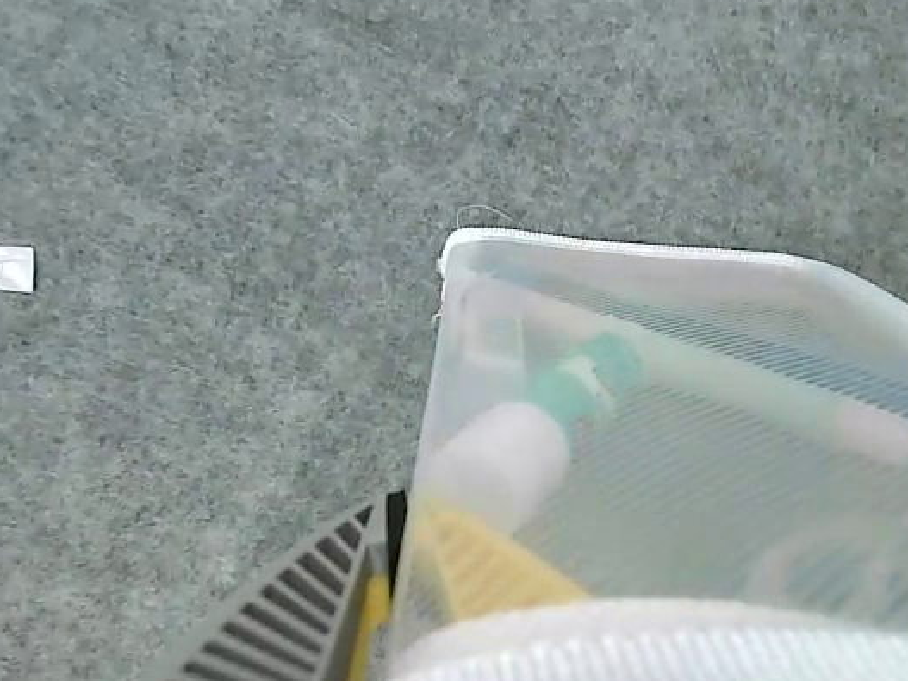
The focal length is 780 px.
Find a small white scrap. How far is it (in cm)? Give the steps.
Position in the image: (12, 262)
Edge pixels: (10, 247), (10, 290)
Apparent size = 290 - 247 = 43 px
Real size ≈ 1.3 cm
Distance from the camera = focal length · real size / apparent size = 780 · 1.3 / 43 = 23.6 cm
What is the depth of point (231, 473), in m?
0.26
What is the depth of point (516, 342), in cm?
19.2
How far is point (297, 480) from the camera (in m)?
0.26
